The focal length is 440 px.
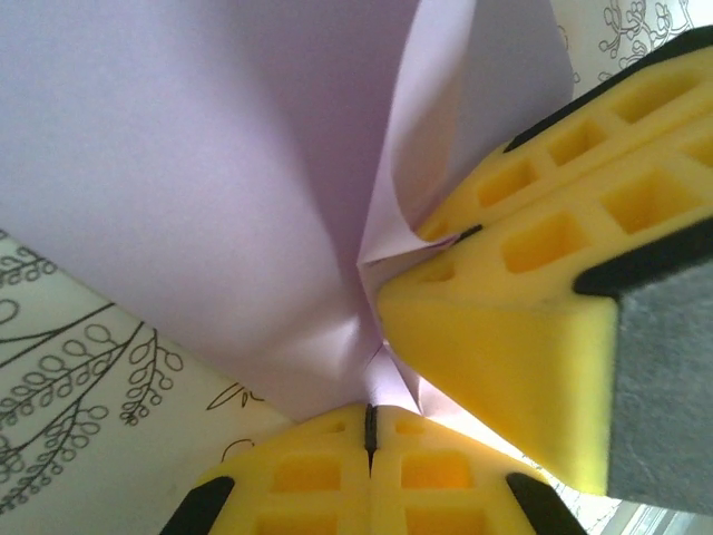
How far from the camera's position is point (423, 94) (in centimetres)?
8.0

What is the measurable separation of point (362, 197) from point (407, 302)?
2.2 centimetres

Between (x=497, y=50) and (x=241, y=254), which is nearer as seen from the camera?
(x=241, y=254)

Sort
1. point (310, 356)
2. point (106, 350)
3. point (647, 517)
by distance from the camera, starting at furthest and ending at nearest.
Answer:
point (647, 517), point (310, 356), point (106, 350)

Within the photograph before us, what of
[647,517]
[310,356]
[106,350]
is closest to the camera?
[106,350]

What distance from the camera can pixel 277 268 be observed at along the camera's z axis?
72 mm

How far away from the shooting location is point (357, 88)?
72 mm

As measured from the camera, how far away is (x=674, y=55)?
68mm

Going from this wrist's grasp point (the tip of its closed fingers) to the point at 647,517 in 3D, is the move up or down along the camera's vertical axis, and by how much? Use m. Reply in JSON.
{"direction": "down", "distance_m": 0.123}

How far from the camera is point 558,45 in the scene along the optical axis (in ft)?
0.323

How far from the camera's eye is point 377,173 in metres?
0.079

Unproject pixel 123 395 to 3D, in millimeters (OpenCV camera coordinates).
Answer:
(-35, 19, 63)

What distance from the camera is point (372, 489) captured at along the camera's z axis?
0.199ft

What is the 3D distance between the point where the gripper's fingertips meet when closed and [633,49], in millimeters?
121

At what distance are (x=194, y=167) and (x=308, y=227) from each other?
0.068ft

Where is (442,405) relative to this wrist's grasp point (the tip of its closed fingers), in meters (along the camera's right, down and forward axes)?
(0.018, -0.002, 0.009)

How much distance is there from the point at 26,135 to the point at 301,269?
0.041 meters

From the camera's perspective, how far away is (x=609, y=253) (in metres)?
0.047

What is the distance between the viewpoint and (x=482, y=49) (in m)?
0.086

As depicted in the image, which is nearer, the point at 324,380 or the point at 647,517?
the point at 324,380

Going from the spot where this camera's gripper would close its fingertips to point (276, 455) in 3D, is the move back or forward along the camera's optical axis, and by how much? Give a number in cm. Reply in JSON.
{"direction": "back", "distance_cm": 2.4}

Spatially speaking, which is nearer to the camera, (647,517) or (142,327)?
(142,327)

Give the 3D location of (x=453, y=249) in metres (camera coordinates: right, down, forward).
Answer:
(0.015, -0.003, 0.069)

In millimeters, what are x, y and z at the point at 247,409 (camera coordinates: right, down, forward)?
(-20, 25, 76)

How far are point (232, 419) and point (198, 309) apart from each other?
0.072 feet

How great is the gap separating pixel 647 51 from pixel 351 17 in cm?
10.2
